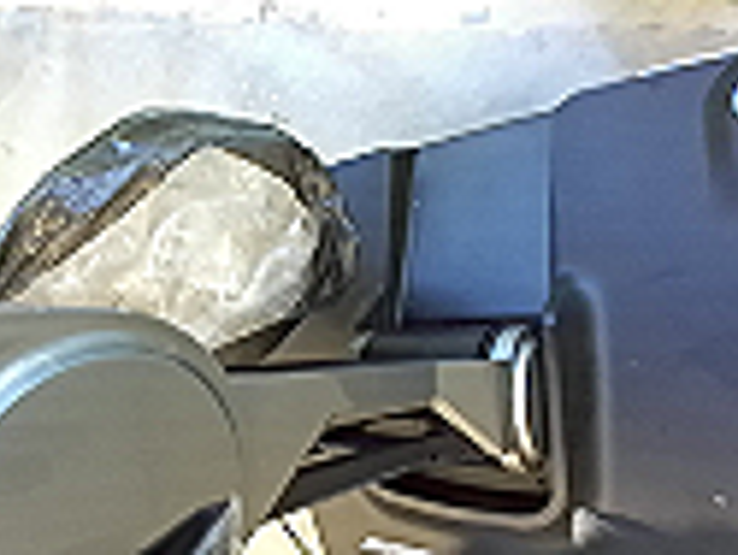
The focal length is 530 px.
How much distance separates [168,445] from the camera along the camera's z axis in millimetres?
179

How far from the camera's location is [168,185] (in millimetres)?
324

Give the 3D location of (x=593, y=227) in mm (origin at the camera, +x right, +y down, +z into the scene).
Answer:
(193, -44, 476)

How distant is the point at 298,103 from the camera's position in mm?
1110

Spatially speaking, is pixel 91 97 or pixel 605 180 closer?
pixel 605 180

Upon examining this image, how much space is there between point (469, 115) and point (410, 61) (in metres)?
0.170

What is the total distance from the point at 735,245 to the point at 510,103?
1.577 ft

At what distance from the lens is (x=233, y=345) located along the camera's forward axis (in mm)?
370

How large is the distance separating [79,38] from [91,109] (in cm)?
29.9

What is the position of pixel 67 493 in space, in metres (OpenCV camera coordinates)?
(-0.090, 0.065, 0.154)

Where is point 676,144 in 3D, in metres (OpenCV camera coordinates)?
(0.250, -0.109, 0.453)

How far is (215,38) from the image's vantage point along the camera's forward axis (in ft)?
4.259

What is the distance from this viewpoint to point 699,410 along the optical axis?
421 millimetres

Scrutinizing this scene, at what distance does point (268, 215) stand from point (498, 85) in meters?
0.610

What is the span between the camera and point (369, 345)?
49.1 cm

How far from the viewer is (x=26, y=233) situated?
0.319m

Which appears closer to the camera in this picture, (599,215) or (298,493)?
(298,493)

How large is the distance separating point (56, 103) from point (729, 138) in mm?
1992

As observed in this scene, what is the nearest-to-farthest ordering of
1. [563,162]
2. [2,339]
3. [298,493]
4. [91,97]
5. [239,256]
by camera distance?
[2,339] → [298,493] → [239,256] → [563,162] → [91,97]

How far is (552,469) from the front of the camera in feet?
1.424

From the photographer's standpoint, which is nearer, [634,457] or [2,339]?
[2,339]

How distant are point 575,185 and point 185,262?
34.6 cm

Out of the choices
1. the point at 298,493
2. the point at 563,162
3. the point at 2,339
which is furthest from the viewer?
the point at 563,162
